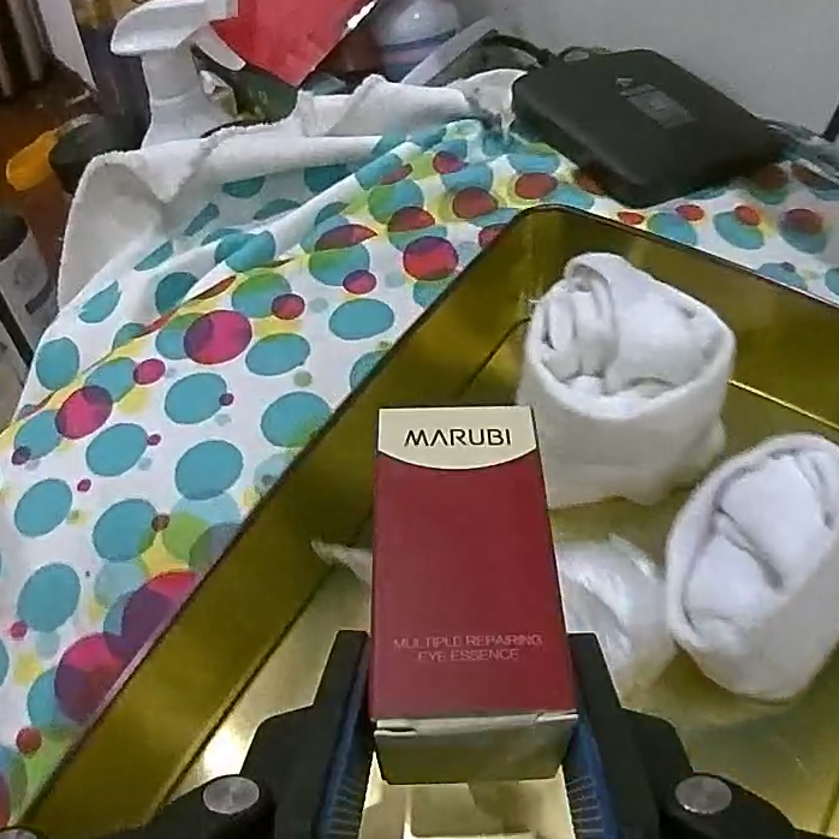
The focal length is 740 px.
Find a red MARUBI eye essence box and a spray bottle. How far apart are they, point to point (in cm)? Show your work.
Red MARUBI eye essence box: pixel (464, 577), depth ≈ 11.0 cm
Spray bottle: pixel (176, 60), depth ≈ 35.1 cm
Gap across the image ≈ 29.7 cm
Depth gap = 35.1 − 11.0 = 24.1 cm
Total distance = √(gap across the image² + depth gap²) = √(29.7² + 24.1²) = 38.2 cm
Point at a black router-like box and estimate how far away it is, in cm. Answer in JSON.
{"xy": [650, 114], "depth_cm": 32.3}
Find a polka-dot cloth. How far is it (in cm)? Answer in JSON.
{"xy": [182, 397], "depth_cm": 25.7}
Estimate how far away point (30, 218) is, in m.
1.424
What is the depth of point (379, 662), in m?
0.102
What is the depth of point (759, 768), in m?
0.170
